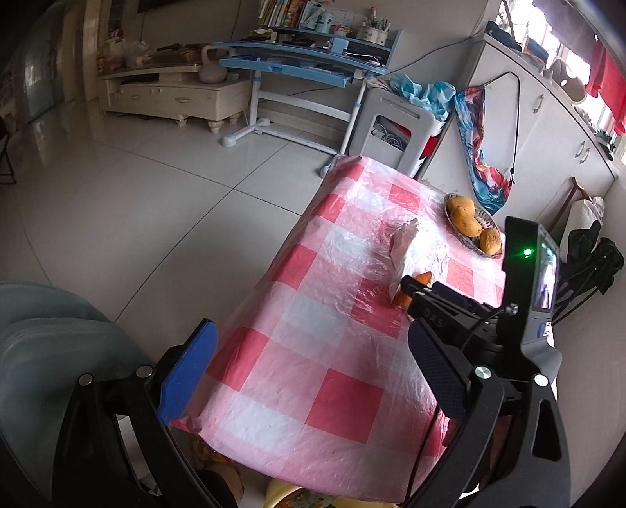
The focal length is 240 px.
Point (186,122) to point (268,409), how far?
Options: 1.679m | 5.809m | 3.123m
1.679m
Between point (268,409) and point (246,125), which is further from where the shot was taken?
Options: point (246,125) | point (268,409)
point (246,125)
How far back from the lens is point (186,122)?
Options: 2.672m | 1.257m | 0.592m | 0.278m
1.257m
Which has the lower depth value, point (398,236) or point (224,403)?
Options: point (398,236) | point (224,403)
point (224,403)
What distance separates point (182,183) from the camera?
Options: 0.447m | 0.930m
0.930m
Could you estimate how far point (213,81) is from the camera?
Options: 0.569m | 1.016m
1.016m
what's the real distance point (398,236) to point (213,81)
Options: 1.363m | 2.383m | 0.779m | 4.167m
1.363m
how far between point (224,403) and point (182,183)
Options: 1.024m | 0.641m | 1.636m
1.024m
